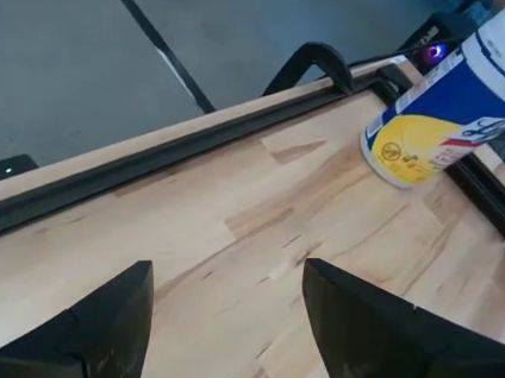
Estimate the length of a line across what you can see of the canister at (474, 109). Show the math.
Real size ≈ 10.3 cm
Edges: (443, 61), (493, 137)
Apparent size = √((493 - 443)² + (137 - 61)²) = 91 px
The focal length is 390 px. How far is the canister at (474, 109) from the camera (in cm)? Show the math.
Depth = focal length · real size / apparent size = 390 · 10.3 / 91 = 44.1 cm
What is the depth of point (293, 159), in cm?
46.8
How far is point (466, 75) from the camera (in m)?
0.406
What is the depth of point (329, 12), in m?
2.723
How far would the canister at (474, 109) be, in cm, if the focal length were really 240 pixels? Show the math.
Depth = focal length · real size / apparent size = 240 · 10.3 / 91 = 27.2 cm
